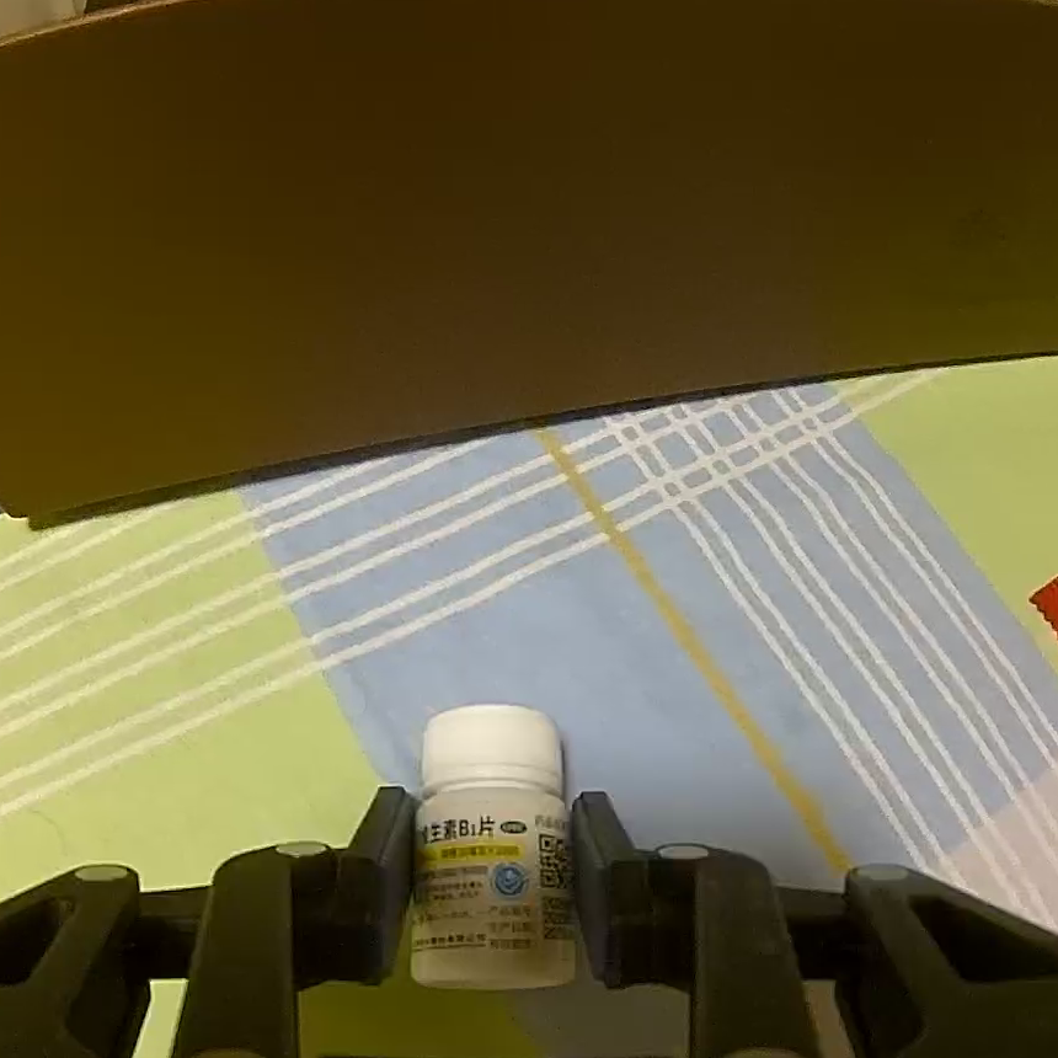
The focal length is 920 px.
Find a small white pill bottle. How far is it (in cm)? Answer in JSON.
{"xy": [491, 858], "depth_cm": 13.8}
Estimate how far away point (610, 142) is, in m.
0.14
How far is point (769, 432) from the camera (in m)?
0.22
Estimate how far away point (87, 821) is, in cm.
17.0
